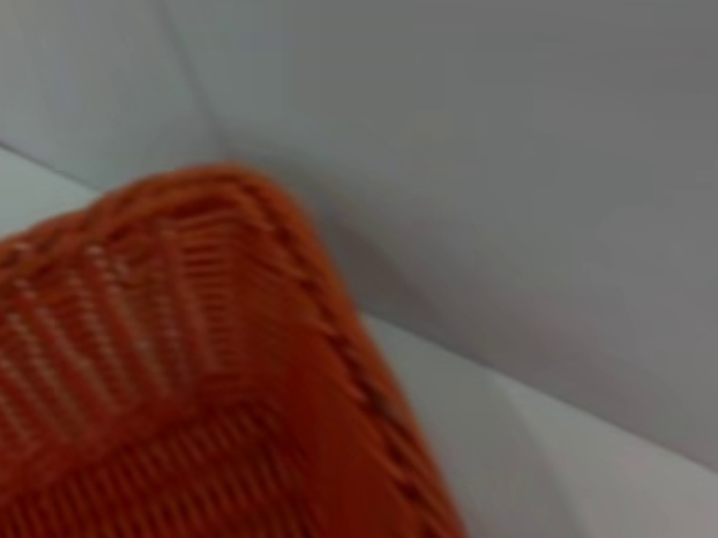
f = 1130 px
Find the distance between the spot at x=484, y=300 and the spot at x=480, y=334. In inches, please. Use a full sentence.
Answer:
The 3D distance between the spot at x=484, y=300 and the spot at x=480, y=334 comes to 1.0 inches.
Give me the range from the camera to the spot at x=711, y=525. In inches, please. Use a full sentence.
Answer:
The distance from the camera to the spot at x=711, y=525 comes out to 15.4 inches.
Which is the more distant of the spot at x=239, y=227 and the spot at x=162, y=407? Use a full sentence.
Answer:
Between the spot at x=239, y=227 and the spot at x=162, y=407, the more distant from the lens is the spot at x=162, y=407.
